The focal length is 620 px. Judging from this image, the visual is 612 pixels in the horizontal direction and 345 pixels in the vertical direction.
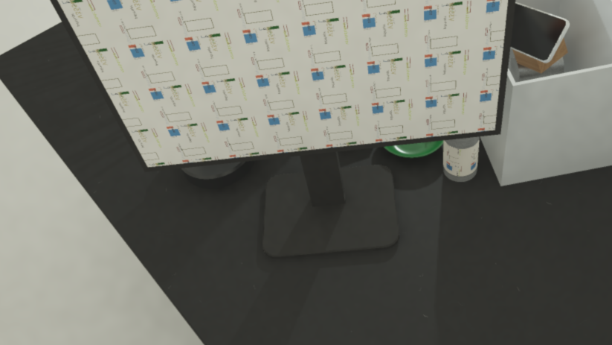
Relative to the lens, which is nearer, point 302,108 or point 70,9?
point 70,9

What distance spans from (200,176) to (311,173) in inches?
8.87

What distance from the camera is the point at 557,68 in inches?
42.97

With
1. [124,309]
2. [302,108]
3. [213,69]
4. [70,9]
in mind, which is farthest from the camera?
[124,309]

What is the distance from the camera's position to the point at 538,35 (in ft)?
3.250

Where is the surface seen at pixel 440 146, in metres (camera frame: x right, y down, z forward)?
(0.236, -0.046, 1.085)

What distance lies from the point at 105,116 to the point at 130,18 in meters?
0.587

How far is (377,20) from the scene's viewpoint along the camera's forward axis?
0.735 meters

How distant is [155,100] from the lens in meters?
0.836

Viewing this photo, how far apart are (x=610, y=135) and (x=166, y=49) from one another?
26.42 inches

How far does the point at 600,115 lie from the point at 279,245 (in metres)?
0.524

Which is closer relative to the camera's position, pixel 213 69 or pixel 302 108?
pixel 213 69

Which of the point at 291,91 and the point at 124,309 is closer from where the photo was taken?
the point at 291,91

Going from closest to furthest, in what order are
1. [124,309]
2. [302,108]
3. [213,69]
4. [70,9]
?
[70,9]
[213,69]
[302,108]
[124,309]

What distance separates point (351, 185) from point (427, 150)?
0.151m

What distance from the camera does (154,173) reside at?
115.3cm

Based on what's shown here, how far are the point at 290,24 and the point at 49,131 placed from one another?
74.7cm

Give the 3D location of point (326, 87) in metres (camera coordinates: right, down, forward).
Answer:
(0.028, -0.112, 0.817)

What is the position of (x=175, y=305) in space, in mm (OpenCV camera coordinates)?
(-202, 205, 964)

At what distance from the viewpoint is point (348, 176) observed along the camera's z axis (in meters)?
1.061

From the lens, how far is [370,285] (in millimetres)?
931

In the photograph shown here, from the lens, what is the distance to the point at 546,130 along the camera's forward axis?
3.021ft

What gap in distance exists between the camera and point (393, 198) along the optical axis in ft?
3.334
